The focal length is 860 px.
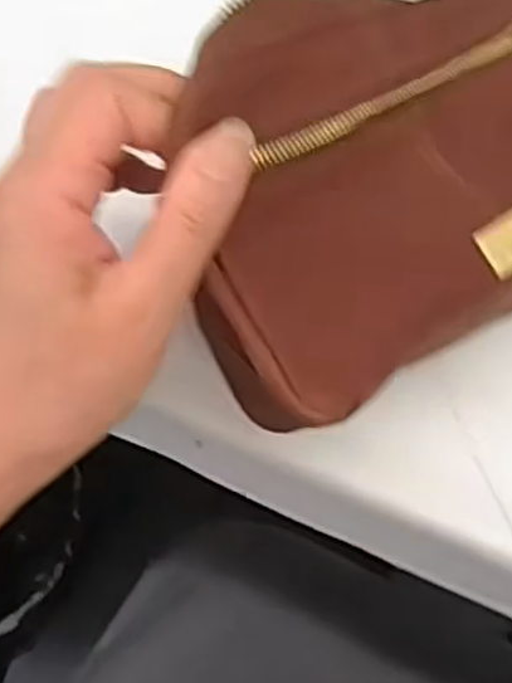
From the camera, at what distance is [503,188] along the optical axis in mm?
285

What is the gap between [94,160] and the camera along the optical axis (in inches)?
9.59

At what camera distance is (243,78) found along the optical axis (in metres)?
0.262

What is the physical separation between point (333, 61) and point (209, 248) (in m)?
0.082

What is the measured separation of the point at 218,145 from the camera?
24.6cm

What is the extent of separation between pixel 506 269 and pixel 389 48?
0.281ft

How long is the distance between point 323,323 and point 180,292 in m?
0.047

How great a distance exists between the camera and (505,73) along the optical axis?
306 mm

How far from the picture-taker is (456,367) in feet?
1.096

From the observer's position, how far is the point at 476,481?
330 millimetres

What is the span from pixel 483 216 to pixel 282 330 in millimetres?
79

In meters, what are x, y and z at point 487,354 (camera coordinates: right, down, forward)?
(0.088, 0.004, 0.332)

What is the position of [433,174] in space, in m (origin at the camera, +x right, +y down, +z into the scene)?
(0.059, -0.056, 0.282)

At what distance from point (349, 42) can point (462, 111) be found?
47 millimetres

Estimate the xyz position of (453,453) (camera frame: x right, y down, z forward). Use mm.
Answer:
(75, 41, 334)

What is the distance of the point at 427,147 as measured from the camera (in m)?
0.285

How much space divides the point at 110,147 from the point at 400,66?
10.8 cm

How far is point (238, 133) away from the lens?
0.247m
